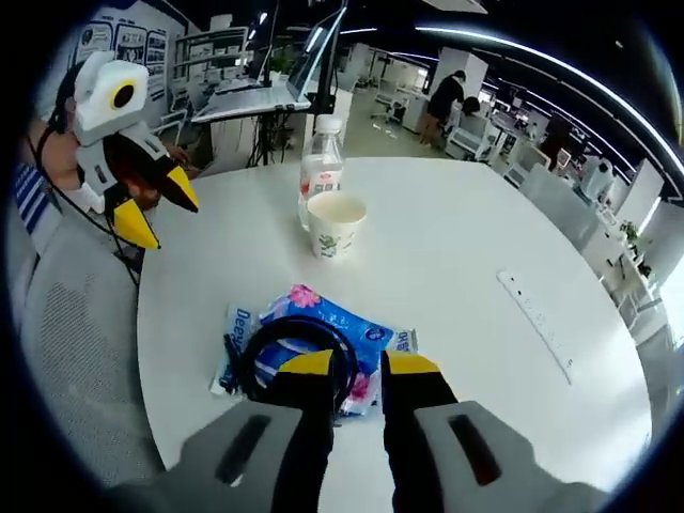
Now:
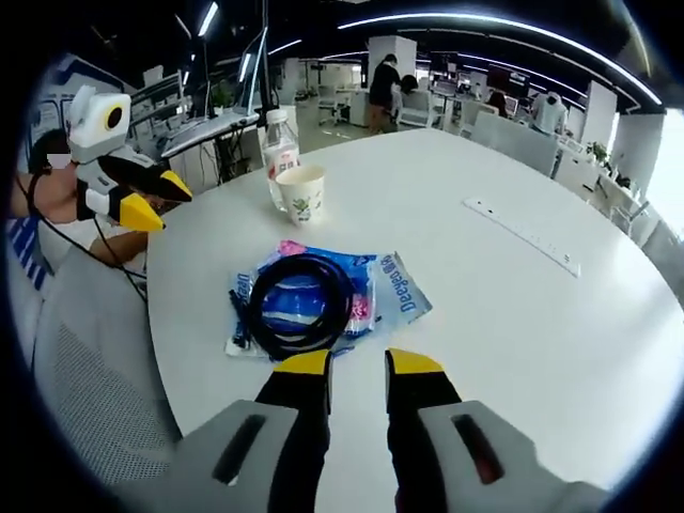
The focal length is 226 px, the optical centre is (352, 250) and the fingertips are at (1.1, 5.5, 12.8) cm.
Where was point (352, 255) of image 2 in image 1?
[367, 322]
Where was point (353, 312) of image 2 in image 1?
[351, 391]
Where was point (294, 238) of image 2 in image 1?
[310, 281]
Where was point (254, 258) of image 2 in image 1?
[262, 291]
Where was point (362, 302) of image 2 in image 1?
[363, 383]
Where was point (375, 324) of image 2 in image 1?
[369, 408]
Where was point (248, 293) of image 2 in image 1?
[244, 338]
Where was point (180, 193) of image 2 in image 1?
[186, 202]
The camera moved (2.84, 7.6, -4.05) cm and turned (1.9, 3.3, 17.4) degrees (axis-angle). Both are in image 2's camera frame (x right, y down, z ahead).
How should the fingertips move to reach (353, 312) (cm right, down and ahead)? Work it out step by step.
In image 1: (351, 391)
Lens distortion: too large to triangulate
Depth by eye ≈ 21.8 cm
Right of the camera ≈ 0.1 cm
Down from the camera ≈ 6.2 cm
Offset = (right, down, depth) − fingertips = (0.1, 6.2, 21.8) − (1.1, 5.5, 12.8) = (-1.0, 0.7, 9.0) cm
Between the fingers? no
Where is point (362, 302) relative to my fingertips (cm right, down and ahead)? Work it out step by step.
In image 1: (363, 383)
Lens distortion: too large to triangulate
Depth by eye ≈ 22.0 cm
Right of the camera = (x − centre x) × depth / focal length = (362 − 352) × 22.0 / 226 = 1.0 cm
Down from the camera = (y − centre y) × depth / focal length = (302 − 250) × 22.0 / 226 = 5.1 cm
Offset = (right, down, depth) − fingertips = (1.0, 5.1, 22.0) − (1.1, 5.5, 12.8) = (-0.1, -0.4, 9.2) cm
Between the fingers? no
